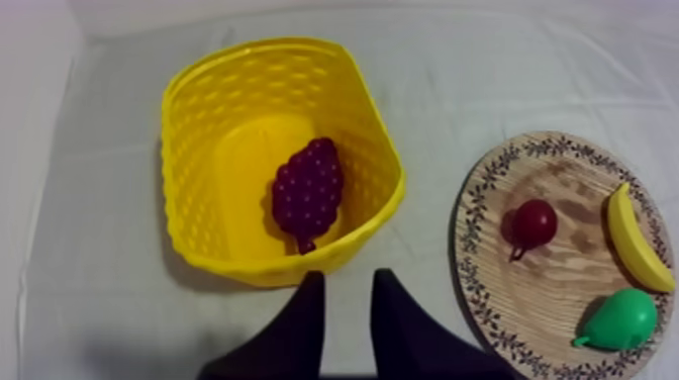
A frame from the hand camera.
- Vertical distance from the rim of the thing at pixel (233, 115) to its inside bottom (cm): 11.2
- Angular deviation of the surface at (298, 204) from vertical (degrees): 77
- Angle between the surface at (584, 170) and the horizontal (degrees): 14
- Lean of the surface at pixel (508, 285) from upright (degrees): 74
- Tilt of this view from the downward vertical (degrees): 27
